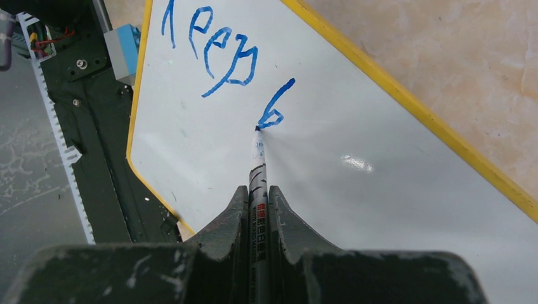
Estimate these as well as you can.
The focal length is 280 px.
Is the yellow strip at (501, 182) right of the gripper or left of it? Right.
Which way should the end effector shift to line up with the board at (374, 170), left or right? Right.
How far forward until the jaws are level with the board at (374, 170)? 0.016 m.
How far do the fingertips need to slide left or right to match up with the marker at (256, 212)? Left: 0.001 m.
